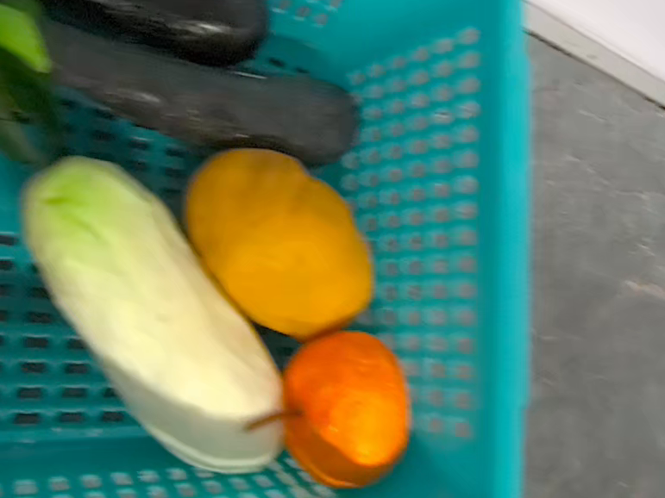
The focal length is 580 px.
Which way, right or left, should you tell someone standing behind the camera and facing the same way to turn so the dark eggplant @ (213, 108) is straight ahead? left
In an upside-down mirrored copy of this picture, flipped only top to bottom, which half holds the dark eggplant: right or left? left
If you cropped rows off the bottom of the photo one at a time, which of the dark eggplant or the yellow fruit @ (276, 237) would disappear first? the yellow fruit
